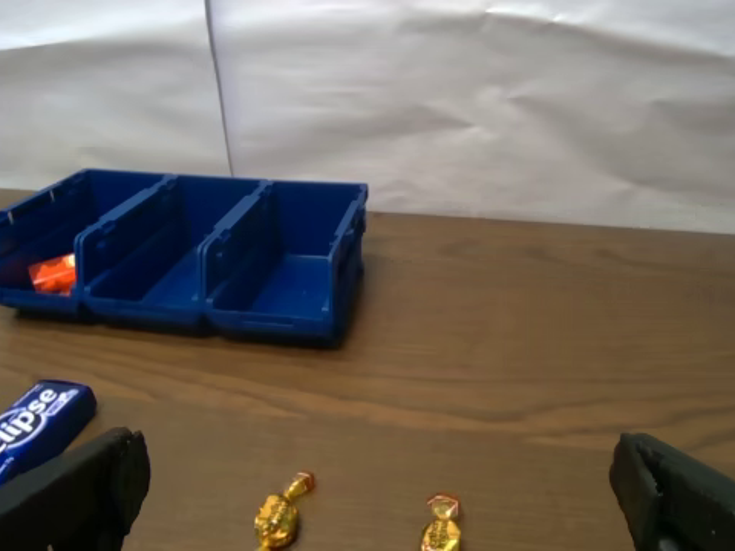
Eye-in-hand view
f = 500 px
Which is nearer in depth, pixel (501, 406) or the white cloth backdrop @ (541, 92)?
Pixel (501, 406).
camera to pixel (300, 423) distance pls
32.9 cm.
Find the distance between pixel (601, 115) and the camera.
52.0 cm.
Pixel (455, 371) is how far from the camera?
37.0 cm.
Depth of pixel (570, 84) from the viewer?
50.9 cm.
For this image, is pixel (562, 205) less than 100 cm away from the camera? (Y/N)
Y.
